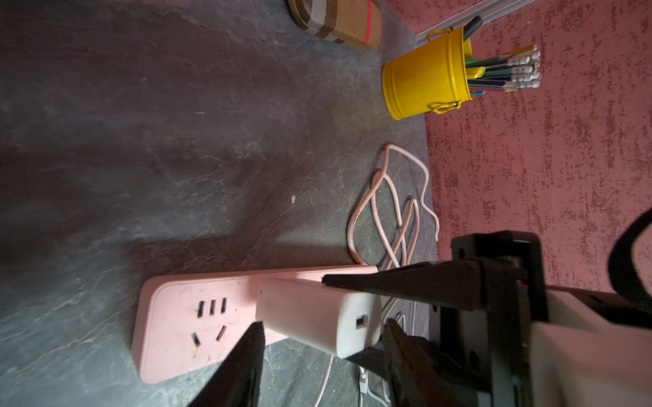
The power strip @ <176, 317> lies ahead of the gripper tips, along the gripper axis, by 16 mm.
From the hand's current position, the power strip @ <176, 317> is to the left.
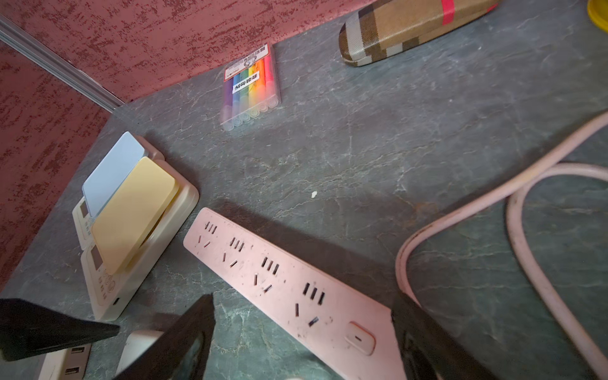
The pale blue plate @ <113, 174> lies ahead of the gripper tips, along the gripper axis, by 263 mm.
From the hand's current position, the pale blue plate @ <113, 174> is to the left.
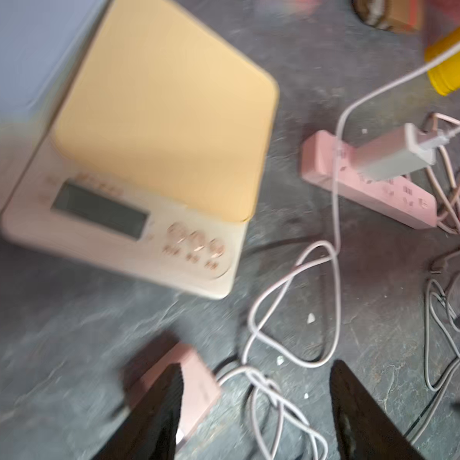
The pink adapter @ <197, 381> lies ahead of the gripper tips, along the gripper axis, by 41 mm.
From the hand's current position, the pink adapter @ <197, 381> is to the left.
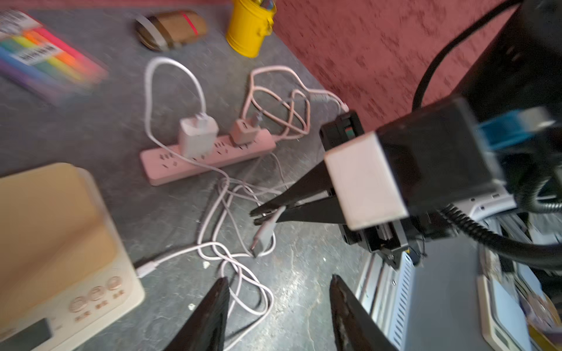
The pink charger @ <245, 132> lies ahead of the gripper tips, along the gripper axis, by 257 mm.
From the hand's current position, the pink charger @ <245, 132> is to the left.
